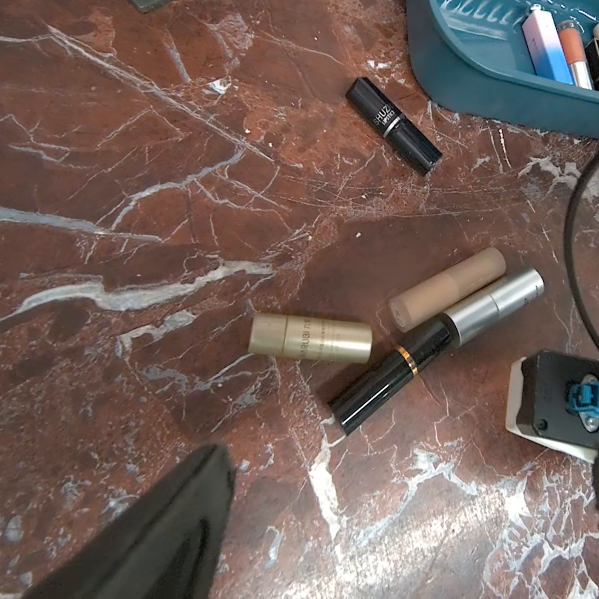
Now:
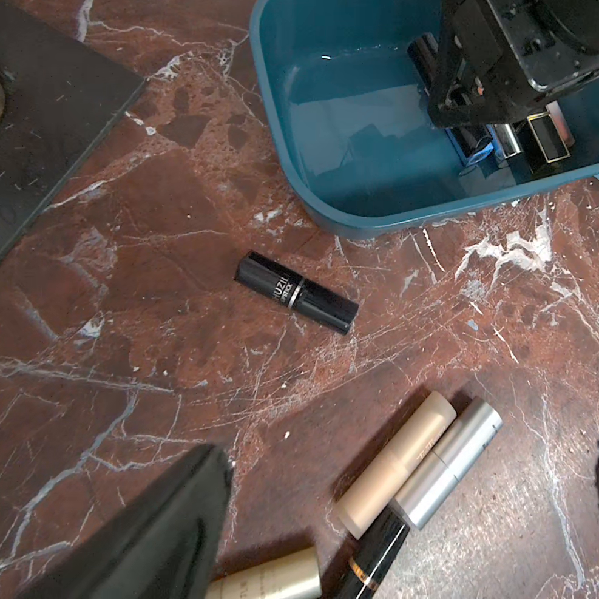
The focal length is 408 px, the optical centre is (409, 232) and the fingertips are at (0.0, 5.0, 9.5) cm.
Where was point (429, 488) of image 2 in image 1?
[478, 314]
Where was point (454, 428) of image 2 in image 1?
[505, 279]
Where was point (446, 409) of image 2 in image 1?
[500, 262]
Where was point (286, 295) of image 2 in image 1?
[386, 121]
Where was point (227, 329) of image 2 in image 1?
[327, 134]
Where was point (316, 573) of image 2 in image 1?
[369, 341]
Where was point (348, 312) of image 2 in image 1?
[434, 155]
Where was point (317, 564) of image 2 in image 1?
[371, 335]
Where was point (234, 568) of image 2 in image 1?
[296, 313]
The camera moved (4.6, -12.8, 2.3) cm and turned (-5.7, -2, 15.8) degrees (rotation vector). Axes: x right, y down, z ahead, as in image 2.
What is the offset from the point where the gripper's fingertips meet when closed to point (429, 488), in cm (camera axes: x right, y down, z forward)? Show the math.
Match in image 1: (478, 314)
Lens distortion: small
With the camera's turn undone = (478, 314) rotated by (5.7, 2, -15.8) degrees = (506, 250)
Shift in y = 250 − 488 = -238 px
Pixels from centre = 250 − 232 = 18 px
Depth = (focal length × move down − pixels from centre × move ahead) ÷ shift = (408 × (-12.8) − 18 × 2.3) ÷ (-238) = (-5222.4 − 41.4) ÷ (-238) = -5263.8 ÷ (-238) = 22.1 cm
Right of the camera ≈ 1.1 cm
Down from the camera ≈ 13.0 cm
From the fingertips = (right, down, depth) − fingertips = (1.1, 13.0, 22.1) − (0.0, 5.0, 9.5) = (1.1, 8.0, 12.6) cm
Would closing now pinch that exact spot? no
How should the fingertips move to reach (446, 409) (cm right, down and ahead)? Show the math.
Match in image 1: (500, 262)
Lens distortion: small
With the camera's turn undone = (500, 262) rotated by (5.7, 2, -15.8) degrees = (514, 194)
Shift in y = 194 − 409 = -215 px
Pixels from centre = 194 − 232 = -38 px
Depth = (focal length × move down − pixels from centre × move ahead) ÷ shift = (408 × (-12.8) − (-38) × 2.3) ÷ (-215) = (-5222.4 − (-87.4)) ÷ (-215) = -5135 ÷ (-215) = 23.9 cm
Right of the camera ≈ 2.2 cm
Down from the camera ≈ 9.7 cm
From the fingertips = (right, down, depth) − fingertips = (2.2, 9.7, 23.9) − (0.0, 5.0, 9.5) = (2.2, 4.7, 14.4) cm
Would closing now pinch that exact spot? no
